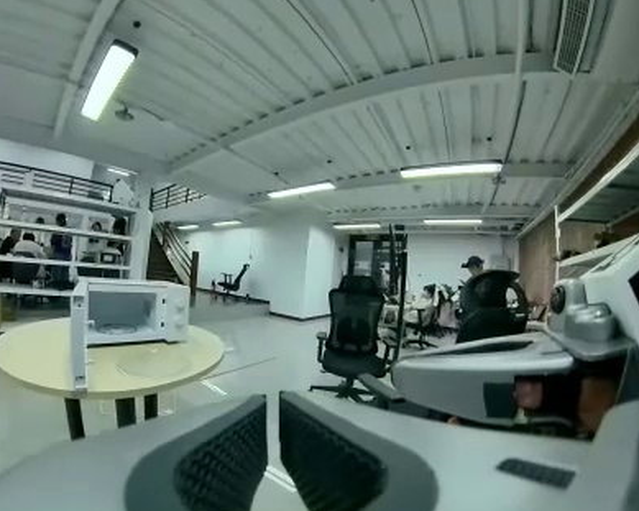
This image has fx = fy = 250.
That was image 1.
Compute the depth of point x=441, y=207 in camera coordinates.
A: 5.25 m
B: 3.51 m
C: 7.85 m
A
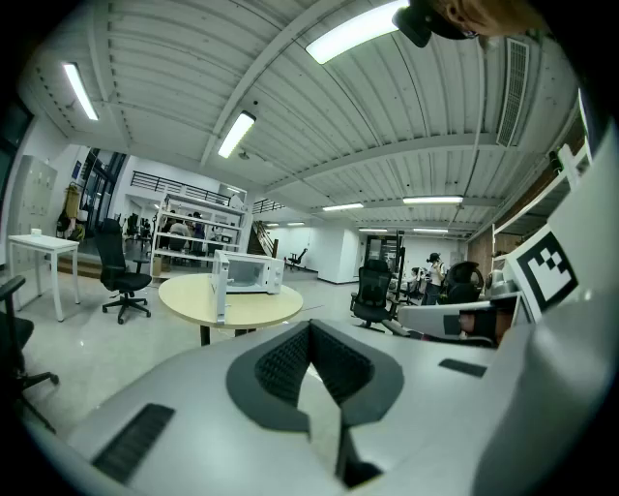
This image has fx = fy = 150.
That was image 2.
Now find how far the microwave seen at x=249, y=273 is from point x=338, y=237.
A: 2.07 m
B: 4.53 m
B
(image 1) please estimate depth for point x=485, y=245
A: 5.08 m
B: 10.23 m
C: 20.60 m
A
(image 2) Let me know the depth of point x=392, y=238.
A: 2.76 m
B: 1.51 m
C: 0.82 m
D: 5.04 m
D
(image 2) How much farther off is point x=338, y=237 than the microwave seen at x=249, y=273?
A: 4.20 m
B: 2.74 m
A
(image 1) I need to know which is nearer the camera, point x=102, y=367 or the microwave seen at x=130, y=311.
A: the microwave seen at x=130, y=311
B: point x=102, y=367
B
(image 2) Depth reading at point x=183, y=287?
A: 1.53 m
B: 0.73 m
B
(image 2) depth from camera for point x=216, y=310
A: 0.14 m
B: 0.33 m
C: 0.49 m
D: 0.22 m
C
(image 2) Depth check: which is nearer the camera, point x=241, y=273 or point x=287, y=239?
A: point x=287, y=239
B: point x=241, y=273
B
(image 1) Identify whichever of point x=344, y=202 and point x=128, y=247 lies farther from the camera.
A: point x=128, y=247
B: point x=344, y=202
B
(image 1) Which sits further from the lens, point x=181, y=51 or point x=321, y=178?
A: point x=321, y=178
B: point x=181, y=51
A
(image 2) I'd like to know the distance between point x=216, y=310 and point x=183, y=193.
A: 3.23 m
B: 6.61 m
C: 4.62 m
A
